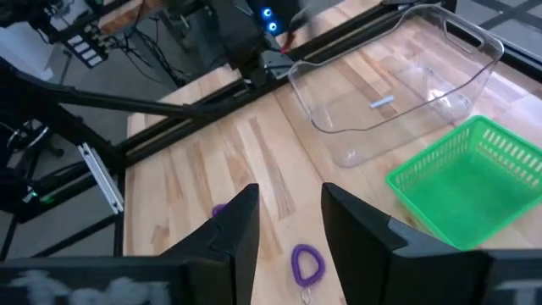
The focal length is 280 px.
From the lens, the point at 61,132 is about 51.0 centimetres away.
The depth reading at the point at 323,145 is 47.6 centimetres.
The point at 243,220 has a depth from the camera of 7.4 centimetres.
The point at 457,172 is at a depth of 37.2 centimetres.
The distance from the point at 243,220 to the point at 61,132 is 58.2 centimetres.
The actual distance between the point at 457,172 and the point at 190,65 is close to 217.3 centimetres.
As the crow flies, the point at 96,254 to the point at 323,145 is 174.9 centimetres.
